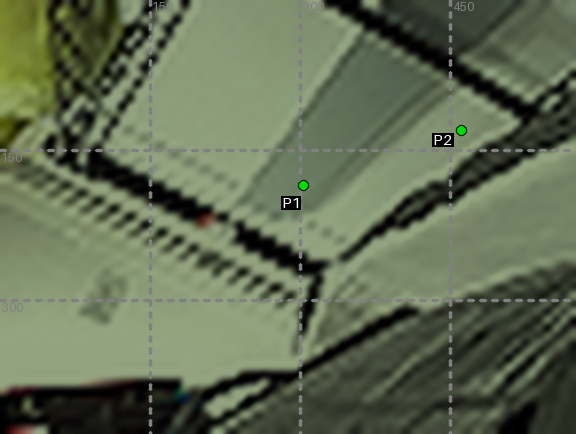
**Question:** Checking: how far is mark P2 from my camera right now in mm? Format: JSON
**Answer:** {"answer_mm": 1103}

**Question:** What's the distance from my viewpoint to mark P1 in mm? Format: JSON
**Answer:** {"answer_mm": 1486}

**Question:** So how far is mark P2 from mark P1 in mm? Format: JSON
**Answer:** {"answer_mm": 462}

